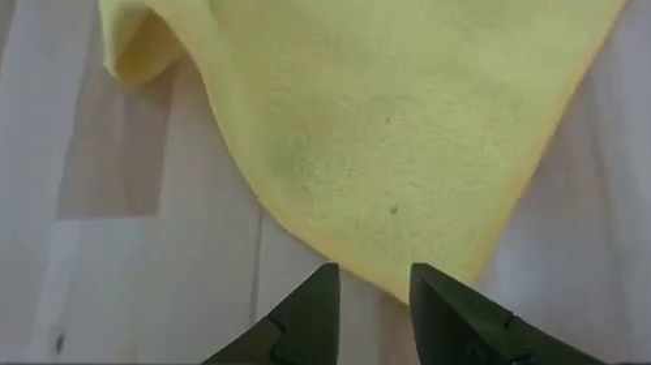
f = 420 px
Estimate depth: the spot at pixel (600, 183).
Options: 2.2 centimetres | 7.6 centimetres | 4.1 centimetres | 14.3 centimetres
14.3 centimetres
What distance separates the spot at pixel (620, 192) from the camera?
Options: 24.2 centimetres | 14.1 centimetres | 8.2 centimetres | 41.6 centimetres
14.1 centimetres
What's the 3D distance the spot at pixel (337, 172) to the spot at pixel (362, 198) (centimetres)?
1.4 centimetres
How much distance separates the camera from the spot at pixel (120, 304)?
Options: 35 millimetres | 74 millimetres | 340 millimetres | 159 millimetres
159 millimetres
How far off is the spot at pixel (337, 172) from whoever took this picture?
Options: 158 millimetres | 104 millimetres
158 millimetres
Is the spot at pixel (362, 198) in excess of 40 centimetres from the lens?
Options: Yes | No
No
